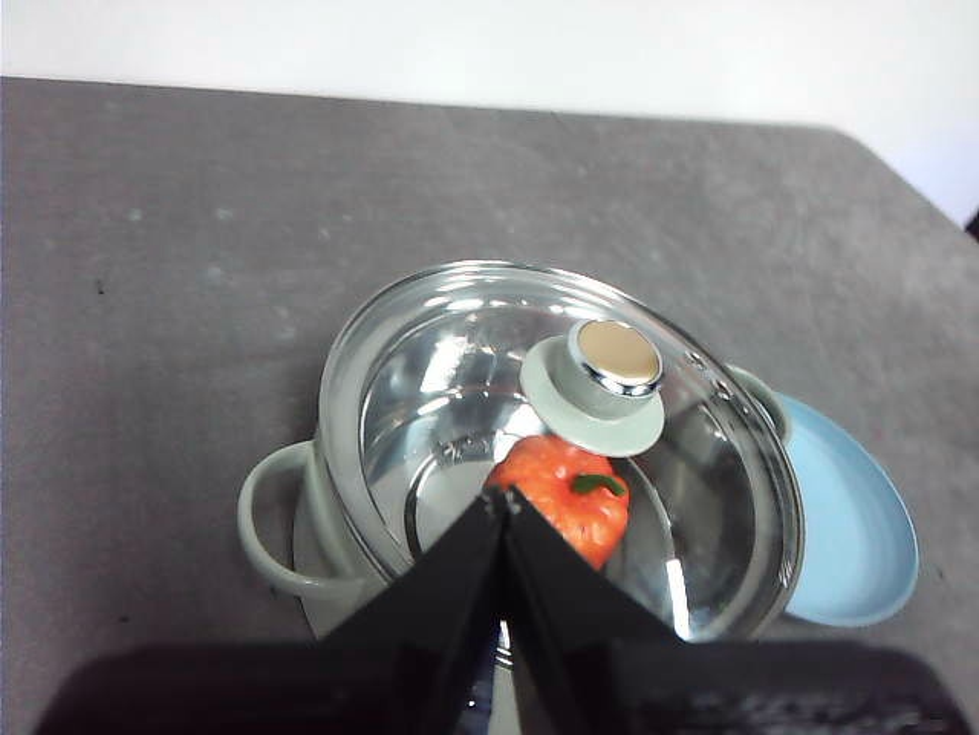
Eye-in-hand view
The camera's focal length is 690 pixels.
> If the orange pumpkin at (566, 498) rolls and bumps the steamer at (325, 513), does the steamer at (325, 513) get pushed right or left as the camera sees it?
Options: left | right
left
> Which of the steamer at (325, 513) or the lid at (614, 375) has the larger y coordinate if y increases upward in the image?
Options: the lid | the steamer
the lid
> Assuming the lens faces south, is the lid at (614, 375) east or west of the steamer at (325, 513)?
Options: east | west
west
